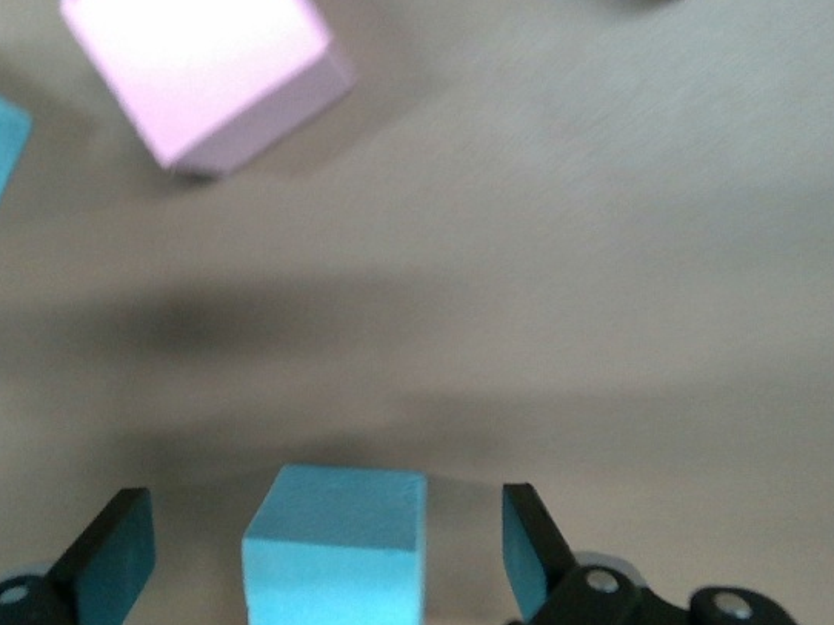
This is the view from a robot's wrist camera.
Q: Seen from the reverse side of a transparent slide of this photo, which side of the blue block at (x=336, y=536) is the pink block at (x=196, y=20) on: left or right?
A: right
Q: If this photo were printed on thin paper and viewed through the back against a light, would the pink block at (x=196, y=20) appear to the right or left of the blue block at (x=336, y=536)?
A: right
